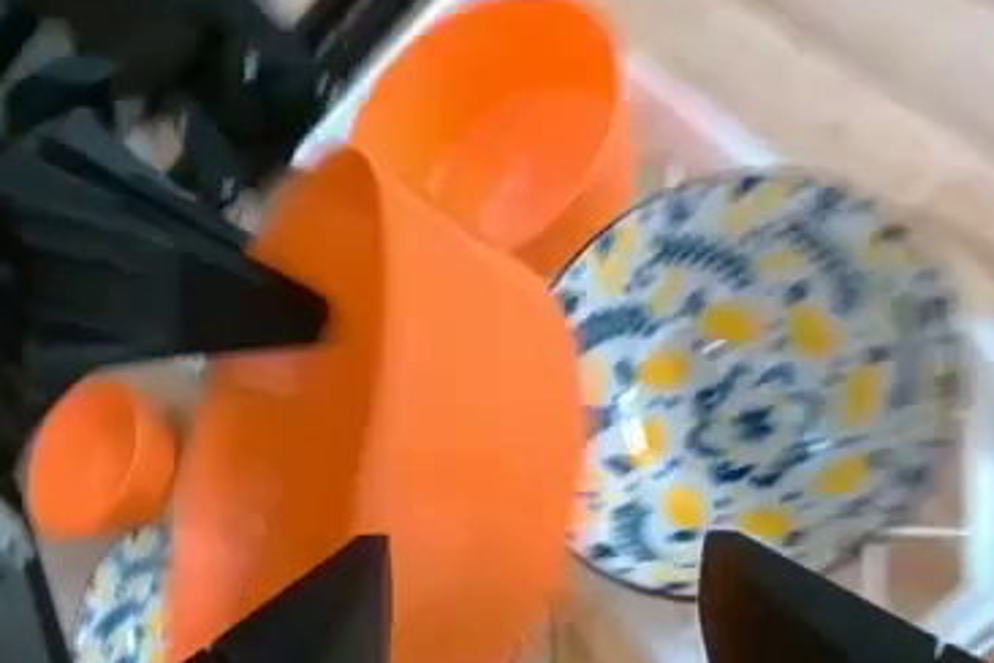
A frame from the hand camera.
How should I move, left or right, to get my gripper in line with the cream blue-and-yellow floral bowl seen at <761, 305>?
Right
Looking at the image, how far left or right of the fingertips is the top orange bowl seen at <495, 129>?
0.4 cm to the left
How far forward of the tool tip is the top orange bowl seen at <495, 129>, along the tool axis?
29.3 cm
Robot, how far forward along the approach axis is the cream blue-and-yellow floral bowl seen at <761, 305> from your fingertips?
17.1 cm
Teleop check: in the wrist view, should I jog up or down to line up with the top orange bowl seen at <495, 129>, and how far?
4.0 cm up
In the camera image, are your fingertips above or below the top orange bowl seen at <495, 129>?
Below
